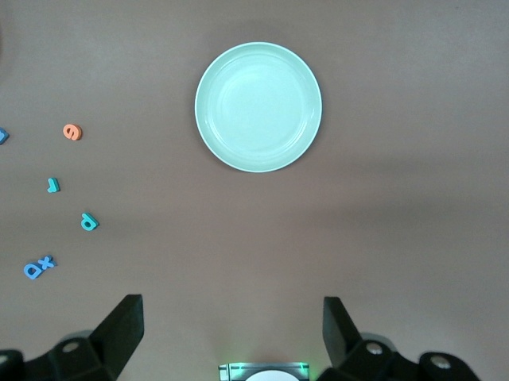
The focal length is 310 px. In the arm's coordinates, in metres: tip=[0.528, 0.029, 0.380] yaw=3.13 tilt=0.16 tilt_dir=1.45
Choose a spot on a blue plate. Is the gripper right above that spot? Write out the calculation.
Blue plate: at (258, 101)
Spot straight below the gripper: (251, 168)
Gap right in the image ~ 0.013 m
Gap up in the image ~ 0.107 m
Image right, in the arm's axes = (cos(yaw), sin(yaw)) = (cos(3.13), sin(3.13)) = (-1.000, 0.012)
Image up, in the arm's axes = (-sin(yaw), cos(yaw)) = (-0.012, -1.000)
Move = gap right * image right + gap up * image up = 0.013 * (-1.000, 0.012) + 0.107 * (-0.012, -1.000) = (-0.014, -0.107) m
Goal = tip + move = (0.528, 0.029) + (-0.014, -0.107) = (0.514, -0.078) m
Length of the move = sqrt((-0.014)**2 + (-0.107)**2) = 0.108 m
Lined up (within 0.02 m)? 0.108 >= 0.02, so no
